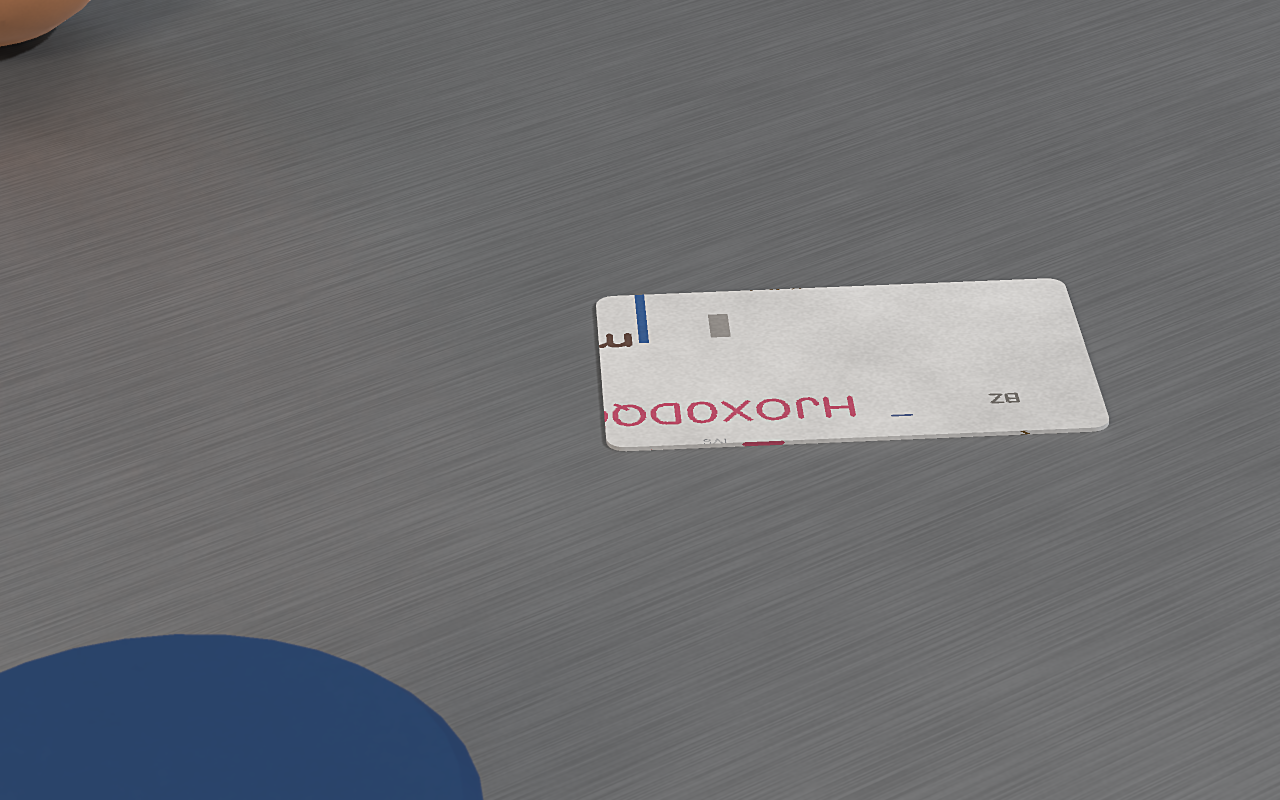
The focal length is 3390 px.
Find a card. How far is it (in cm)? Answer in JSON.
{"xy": [844, 365], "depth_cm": 59.6}
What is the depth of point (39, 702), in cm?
34.0
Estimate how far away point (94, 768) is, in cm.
33.0
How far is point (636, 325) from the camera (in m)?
0.610
